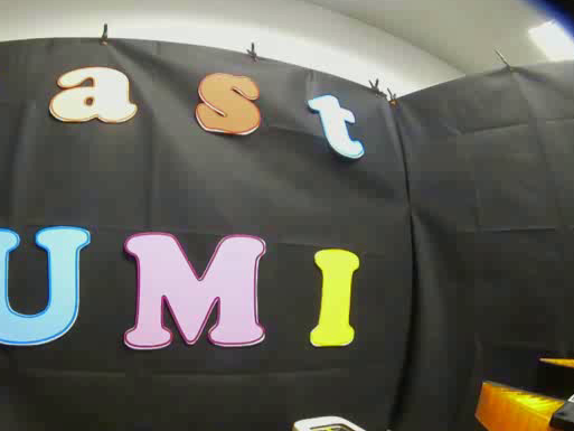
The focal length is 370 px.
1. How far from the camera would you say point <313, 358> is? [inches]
Roughly 35.8 inches.
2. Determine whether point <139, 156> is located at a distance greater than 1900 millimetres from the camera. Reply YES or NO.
NO.
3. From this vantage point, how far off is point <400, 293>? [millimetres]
Roughly 1109 millimetres.
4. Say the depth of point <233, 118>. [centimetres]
Roughly 104.6 centimetres.
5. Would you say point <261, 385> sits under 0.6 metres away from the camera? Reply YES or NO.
NO.
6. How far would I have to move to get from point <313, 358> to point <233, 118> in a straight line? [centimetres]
Roughly 80.1 centimetres.
